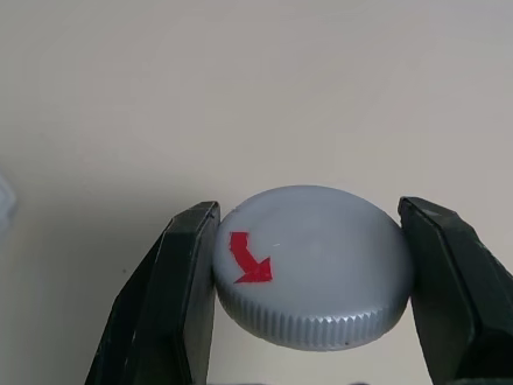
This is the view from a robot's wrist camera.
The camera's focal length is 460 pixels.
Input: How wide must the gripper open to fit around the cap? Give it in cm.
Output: ~4.6 cm.
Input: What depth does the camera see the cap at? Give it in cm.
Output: ~10.5 cm.
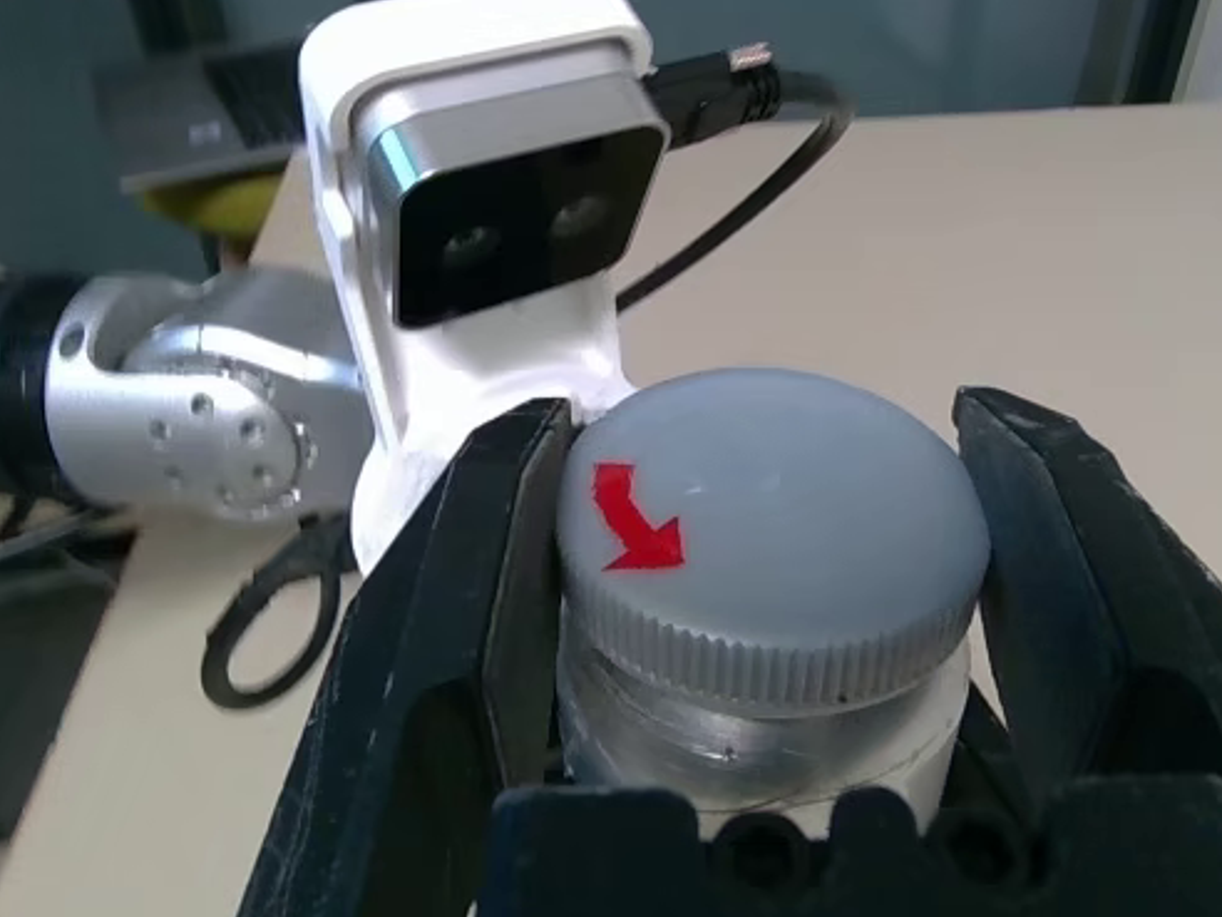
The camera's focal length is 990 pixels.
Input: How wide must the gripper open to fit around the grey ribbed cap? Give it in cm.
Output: ~4.6 cm.
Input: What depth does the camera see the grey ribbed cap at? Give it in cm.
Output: ~10.8 cm.
